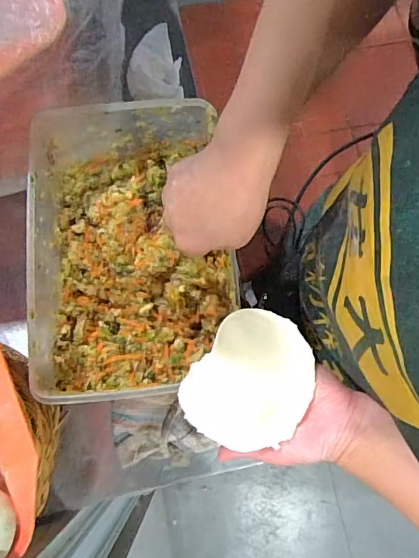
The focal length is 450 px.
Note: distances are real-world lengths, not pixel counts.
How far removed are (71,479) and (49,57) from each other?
430 mm

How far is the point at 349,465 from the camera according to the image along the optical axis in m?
0.365

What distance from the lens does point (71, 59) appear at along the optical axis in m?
0.462

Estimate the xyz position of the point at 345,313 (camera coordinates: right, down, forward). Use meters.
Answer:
(0.092, 0.024, 0.304)

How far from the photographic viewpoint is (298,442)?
37.2 centimetres

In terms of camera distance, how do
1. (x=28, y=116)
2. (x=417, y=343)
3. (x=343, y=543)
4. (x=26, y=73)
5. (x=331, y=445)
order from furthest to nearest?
(x=343, y=543)
(x=28, y=116)
(x=26, y=73)
(x=331, y=445)
(x=417, y=343)

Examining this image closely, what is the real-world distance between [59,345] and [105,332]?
0.155 feet

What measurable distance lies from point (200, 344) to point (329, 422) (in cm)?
13.5

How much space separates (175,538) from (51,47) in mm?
1300

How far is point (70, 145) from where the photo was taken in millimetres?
508

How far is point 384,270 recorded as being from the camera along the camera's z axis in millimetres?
245

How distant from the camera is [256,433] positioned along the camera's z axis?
14.74 inches

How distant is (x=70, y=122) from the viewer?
46.7cm

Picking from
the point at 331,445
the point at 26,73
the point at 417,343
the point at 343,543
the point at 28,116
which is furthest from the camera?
the point at 343,543

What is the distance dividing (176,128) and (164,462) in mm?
372

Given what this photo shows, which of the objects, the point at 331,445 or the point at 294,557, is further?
the point at 294,557

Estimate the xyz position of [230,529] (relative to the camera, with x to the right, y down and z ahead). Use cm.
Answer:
(6.2, 73.1, 131.1)

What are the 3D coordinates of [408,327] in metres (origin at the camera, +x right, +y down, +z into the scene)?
(0.105, 0.025, 0.236)

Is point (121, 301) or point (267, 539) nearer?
point (121, 301)

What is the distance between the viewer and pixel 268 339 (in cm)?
38.5

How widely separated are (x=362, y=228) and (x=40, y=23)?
346 millimetres

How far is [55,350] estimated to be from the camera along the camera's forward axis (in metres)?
0.440

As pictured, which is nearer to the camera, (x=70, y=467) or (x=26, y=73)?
(x=26, y=73)
